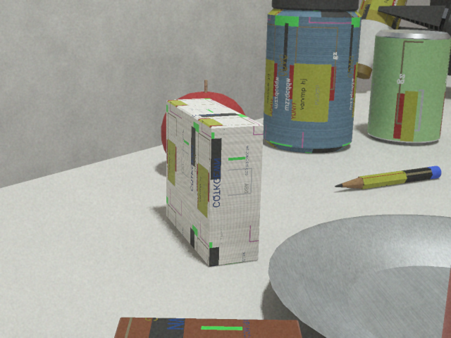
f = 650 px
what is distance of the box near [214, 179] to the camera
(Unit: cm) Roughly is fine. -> 34 cm
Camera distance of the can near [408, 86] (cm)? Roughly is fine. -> 63 cm
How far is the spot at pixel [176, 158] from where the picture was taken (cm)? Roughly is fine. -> 40 cm
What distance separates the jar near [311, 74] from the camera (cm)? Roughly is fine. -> 59 cm
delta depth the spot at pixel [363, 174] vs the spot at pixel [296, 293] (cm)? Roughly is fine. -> 25 cm
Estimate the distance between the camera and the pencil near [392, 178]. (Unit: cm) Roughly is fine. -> 51 cm
